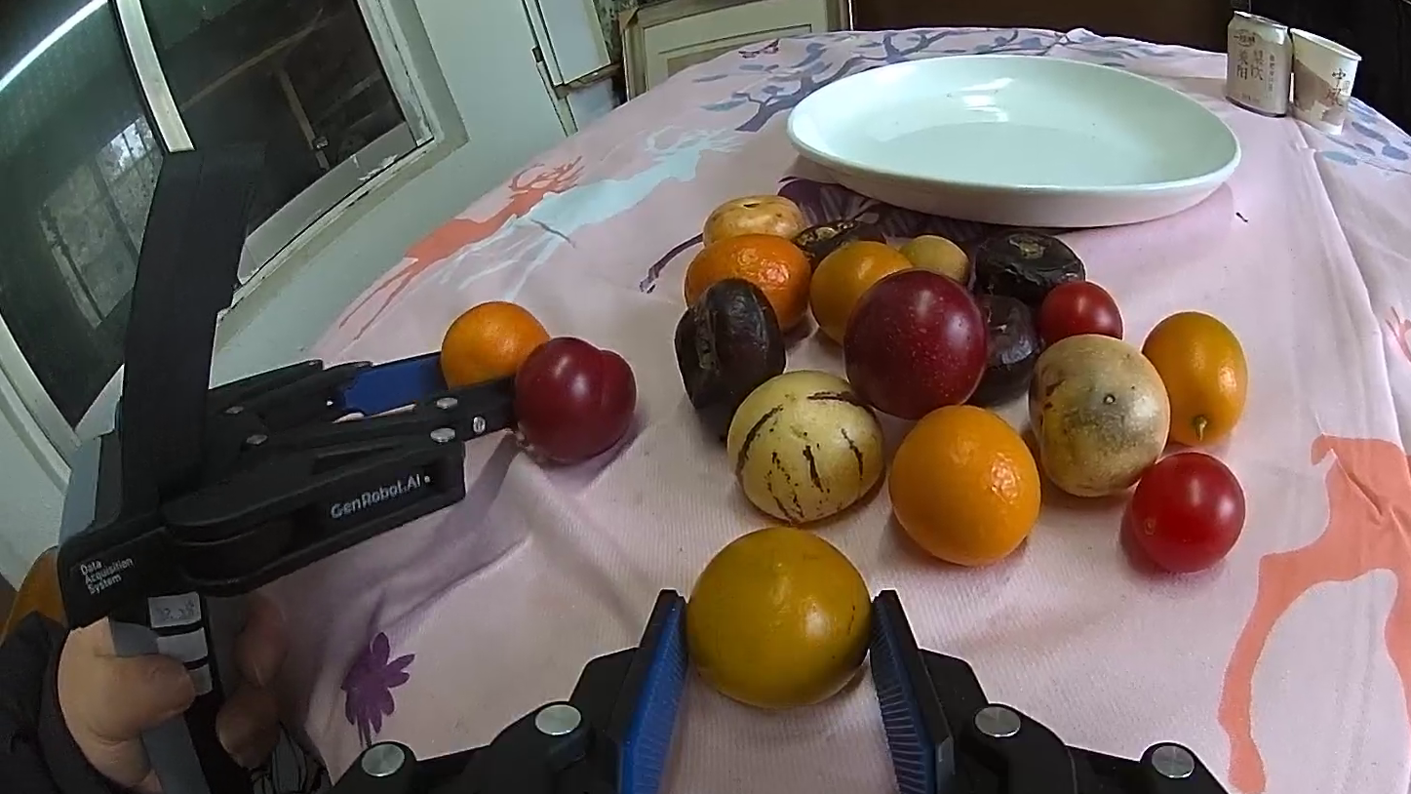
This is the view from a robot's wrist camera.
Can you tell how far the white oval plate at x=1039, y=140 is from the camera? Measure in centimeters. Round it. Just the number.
30
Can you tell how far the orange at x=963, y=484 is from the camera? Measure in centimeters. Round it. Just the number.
13
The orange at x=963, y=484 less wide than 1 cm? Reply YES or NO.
NO
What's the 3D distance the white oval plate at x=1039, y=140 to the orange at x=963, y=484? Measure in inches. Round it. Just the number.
11
